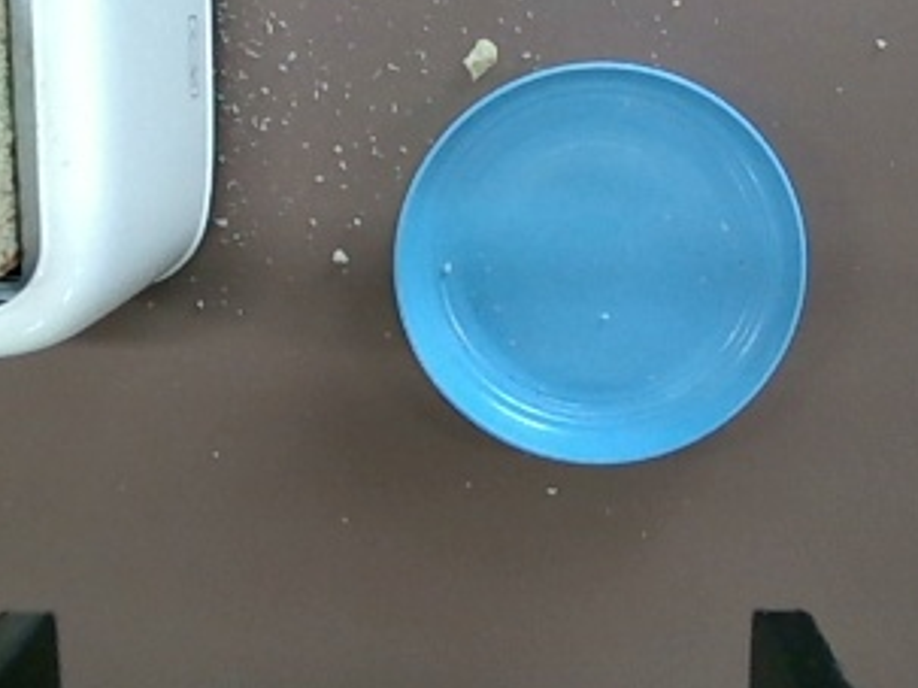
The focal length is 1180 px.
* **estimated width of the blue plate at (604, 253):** 20 cm.
